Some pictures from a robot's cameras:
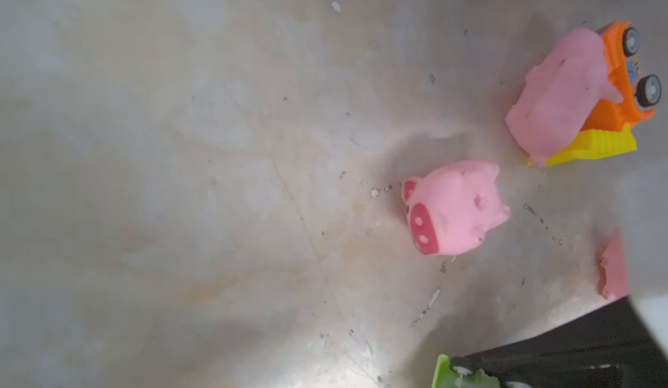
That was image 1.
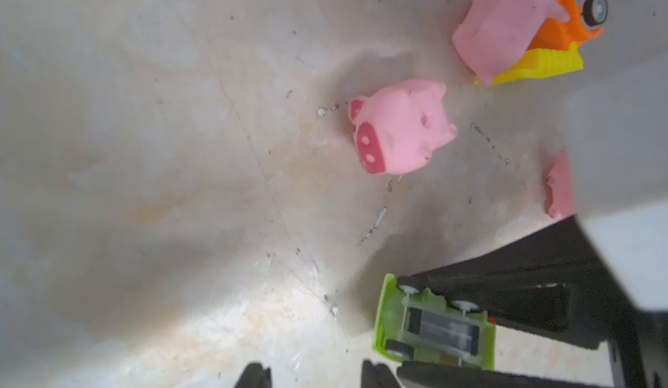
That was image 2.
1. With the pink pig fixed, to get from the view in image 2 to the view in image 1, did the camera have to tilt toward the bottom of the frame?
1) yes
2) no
2)
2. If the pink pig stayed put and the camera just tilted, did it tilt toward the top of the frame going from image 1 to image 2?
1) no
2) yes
1)
